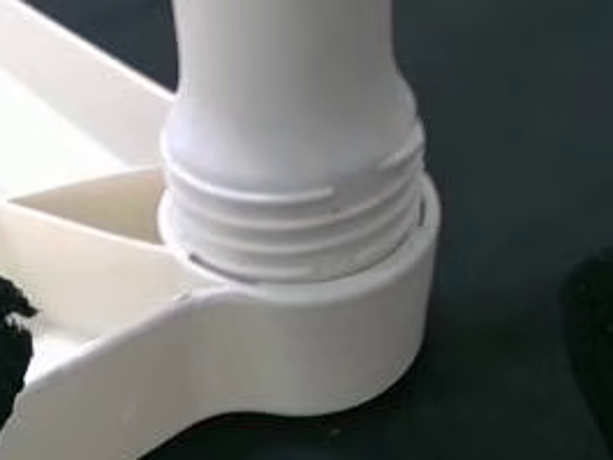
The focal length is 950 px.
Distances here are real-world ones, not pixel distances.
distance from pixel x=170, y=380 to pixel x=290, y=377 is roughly 1 inch
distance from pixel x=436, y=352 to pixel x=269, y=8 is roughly 4 inches
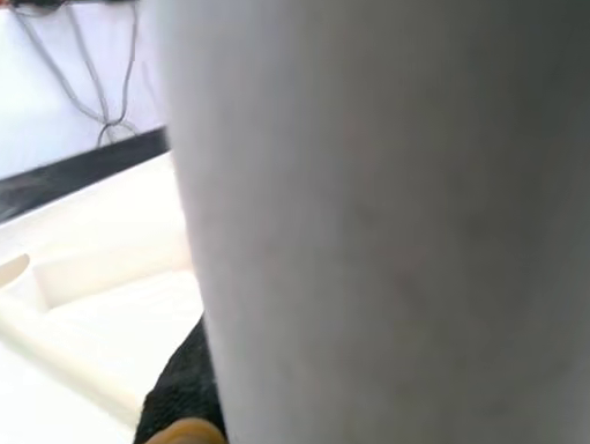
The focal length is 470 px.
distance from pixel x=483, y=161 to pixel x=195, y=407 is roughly 2 inches
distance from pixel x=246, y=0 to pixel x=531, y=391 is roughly 2 inches
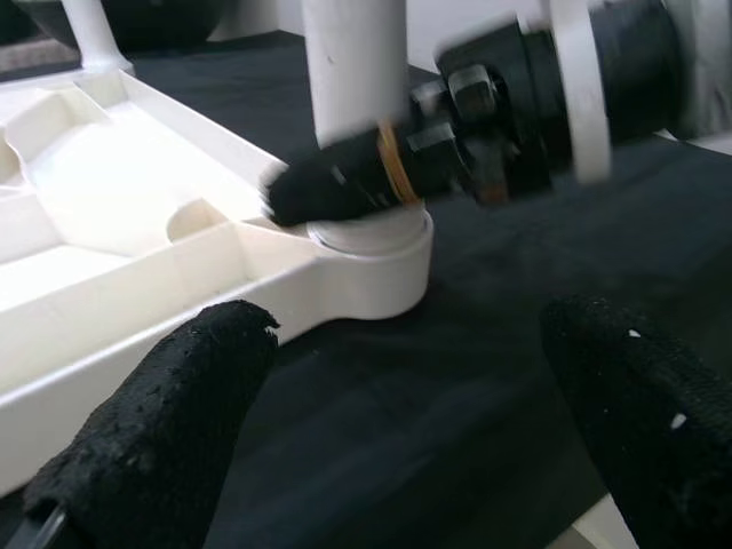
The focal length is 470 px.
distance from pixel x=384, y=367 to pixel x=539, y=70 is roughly 5 inches
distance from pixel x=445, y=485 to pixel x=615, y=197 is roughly 9 inches
